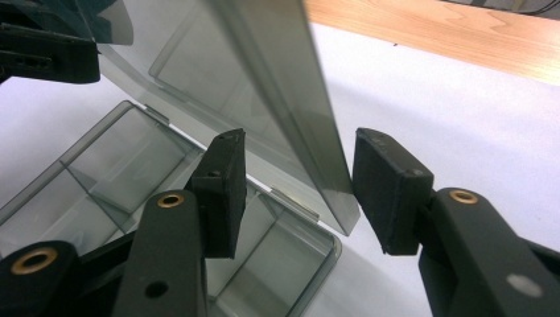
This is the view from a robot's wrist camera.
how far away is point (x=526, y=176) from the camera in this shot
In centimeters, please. 16.7 cm
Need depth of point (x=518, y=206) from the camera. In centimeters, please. 15.9 cm
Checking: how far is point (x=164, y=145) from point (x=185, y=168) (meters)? 0.027 m
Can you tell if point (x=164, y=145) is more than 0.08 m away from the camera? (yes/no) yes
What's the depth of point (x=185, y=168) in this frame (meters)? 0.227 m
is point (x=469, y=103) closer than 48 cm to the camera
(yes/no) yes
